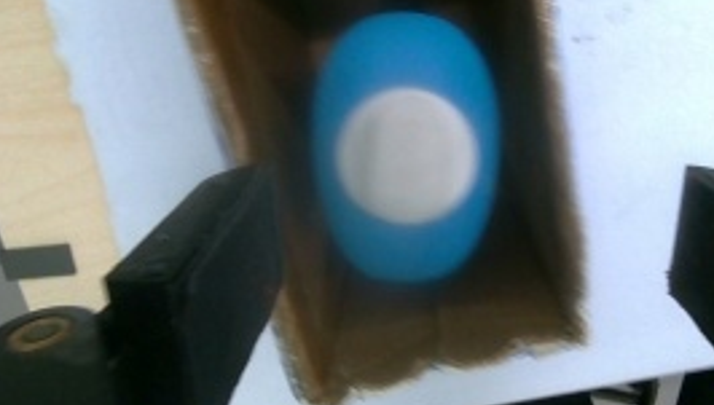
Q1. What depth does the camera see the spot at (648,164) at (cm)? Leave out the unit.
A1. 31.8

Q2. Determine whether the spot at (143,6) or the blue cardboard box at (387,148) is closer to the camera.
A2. blue cardboard box at (387,148)

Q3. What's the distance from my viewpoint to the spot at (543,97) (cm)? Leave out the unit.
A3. 16.5

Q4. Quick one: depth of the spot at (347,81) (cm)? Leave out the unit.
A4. 17.0

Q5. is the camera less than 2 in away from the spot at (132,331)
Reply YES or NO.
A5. NO

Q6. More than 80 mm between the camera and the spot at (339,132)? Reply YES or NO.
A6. YES

